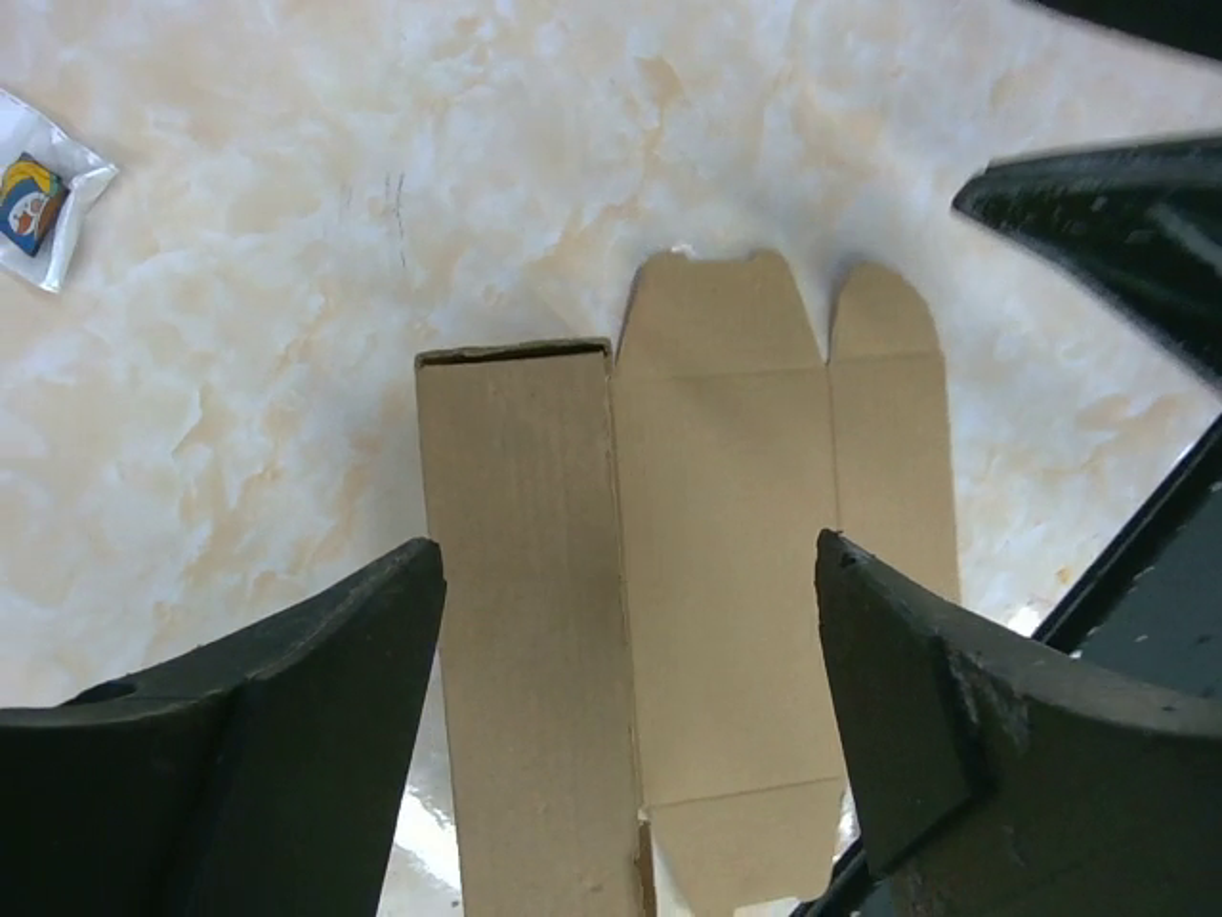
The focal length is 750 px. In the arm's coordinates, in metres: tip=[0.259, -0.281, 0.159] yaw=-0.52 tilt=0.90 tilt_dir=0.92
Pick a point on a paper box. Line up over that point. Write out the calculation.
Paper box: pixel (778, 444)
Where the gripper would land: (598, 536)
Gap right in the picture ≈ 0.084 m
Gap up in the picture ≈ 0.028 m
Picture right, in the arm's axes = (cos(yaw), sin(yaw)) = (cos(-0.52), sin(-0.52)) = (0.868, -0.497)
Picture up, in the arm's axes = (-sin(yaw), cos(yaw)) = (0.497, 0.868)
Move = gap right * picture right + gap up * picture up = 0.084 * (0.868, -0.497) + 0.028 * (0.497, 0.868) = (0.087, -0.017) m
New position = tip + move = (0.259, -0.281) + (0.087, -0.017) = (0.346, -0.298) m
Length of the move = sqrt(0.087^2 + (-0.017)^2) = 0.089 m
Lined up already (within 0.02 m)? 0.089 >= 0.02, so no
